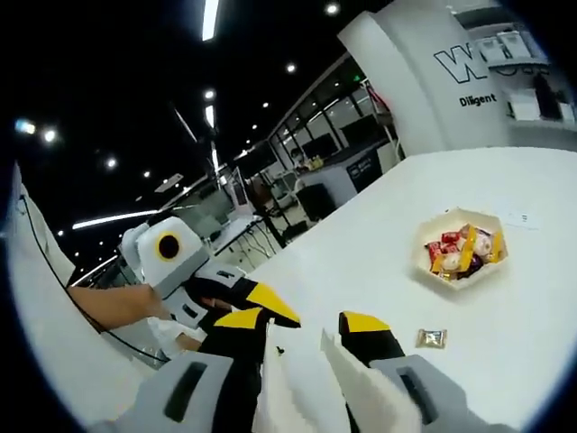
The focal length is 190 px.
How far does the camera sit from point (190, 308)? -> 0.148 m
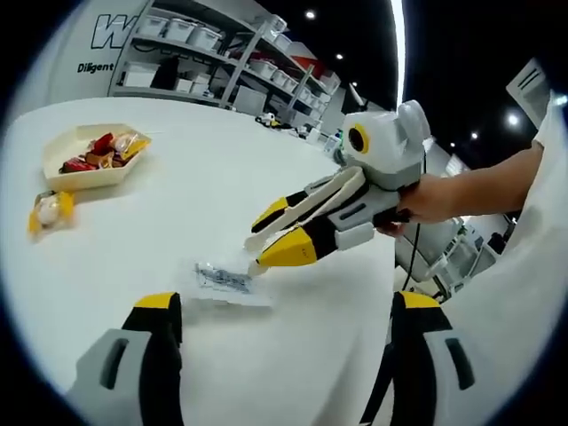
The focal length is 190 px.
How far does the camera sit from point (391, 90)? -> 3.749 m
